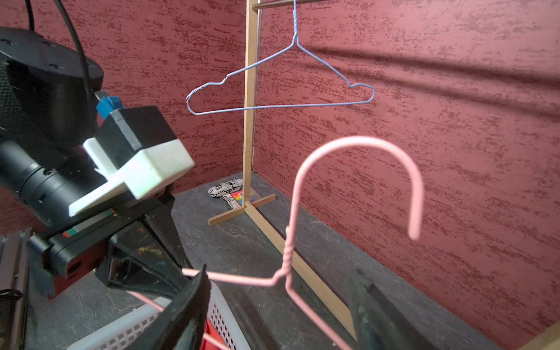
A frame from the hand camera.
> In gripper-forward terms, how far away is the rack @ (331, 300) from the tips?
8.6 in
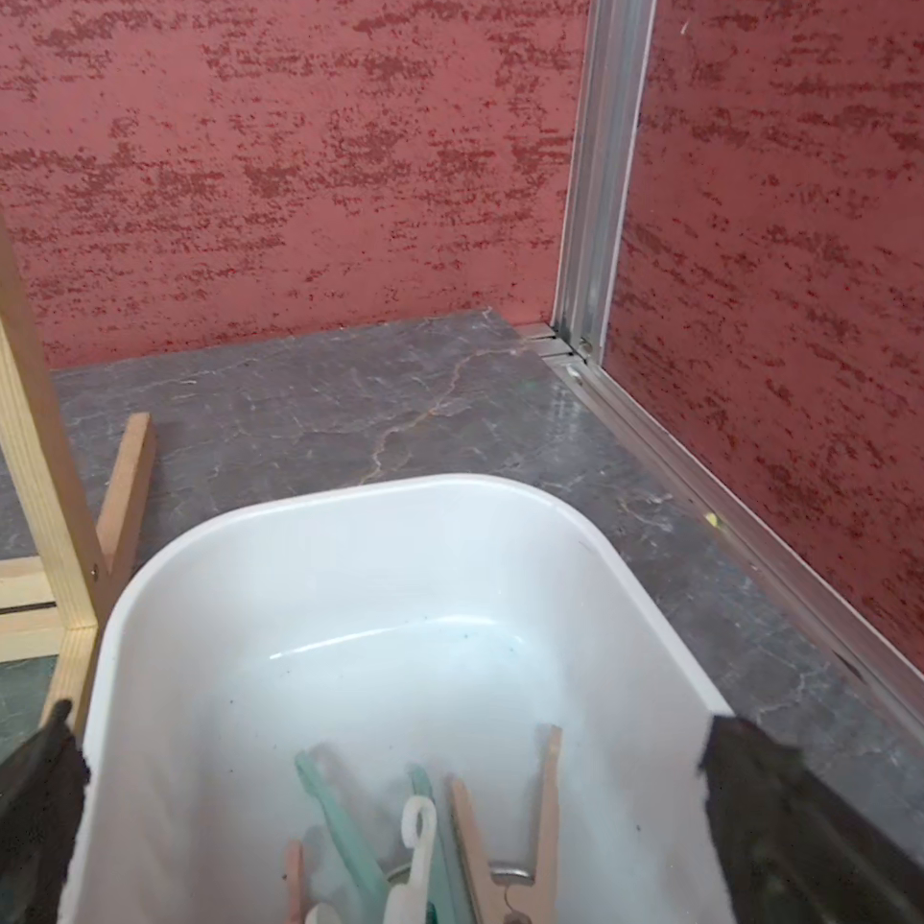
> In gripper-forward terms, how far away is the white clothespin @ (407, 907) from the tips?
1.3 in
